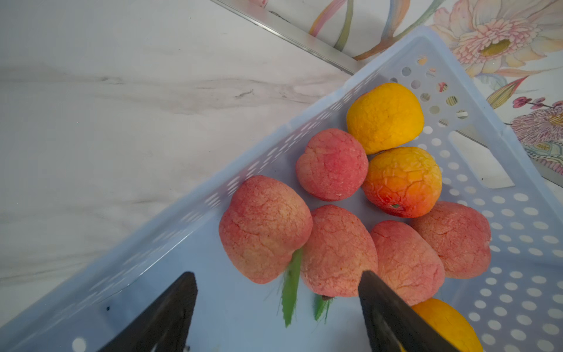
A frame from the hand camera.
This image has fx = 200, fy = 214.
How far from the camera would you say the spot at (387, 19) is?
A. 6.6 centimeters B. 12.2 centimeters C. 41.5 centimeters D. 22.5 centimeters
D
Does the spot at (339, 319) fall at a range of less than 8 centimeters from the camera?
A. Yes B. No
B
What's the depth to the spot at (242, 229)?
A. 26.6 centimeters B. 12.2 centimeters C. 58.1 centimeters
B
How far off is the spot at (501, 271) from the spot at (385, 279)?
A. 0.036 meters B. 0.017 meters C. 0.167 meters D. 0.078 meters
C
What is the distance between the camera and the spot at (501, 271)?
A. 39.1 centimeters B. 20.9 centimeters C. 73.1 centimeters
B
